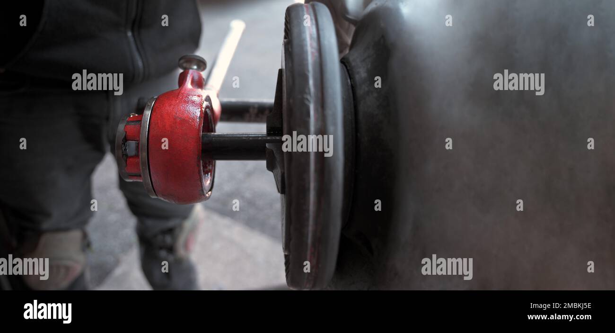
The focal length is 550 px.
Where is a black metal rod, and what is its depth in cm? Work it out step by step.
Position in the image: (236, 146)
Endpoints: (201, 147), (281, 141)
Size in pixels = sqrt((281 - 201)^2 + (147 - 141)^2) = 80 px
Real size ≈ 9.3 cm
Depth = focal length * real size / size in pixels = 550 * 9.3 / 80 = 63.9 cm
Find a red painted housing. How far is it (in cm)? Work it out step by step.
Position in the image: (182, 141)
Endpoints: (177, 202), (188, 69)
Size in pixels = sqrt((188 - 177)^2 + (202 - 69)^2) = 133 px
Real size ≈ 15.3 cm
Depth = focal length * real size / size in pixels = 550 * 15.3 / 133 = 63.3 cm
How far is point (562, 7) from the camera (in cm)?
60.7
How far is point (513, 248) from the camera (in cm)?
61.3
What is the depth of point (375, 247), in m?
0.65
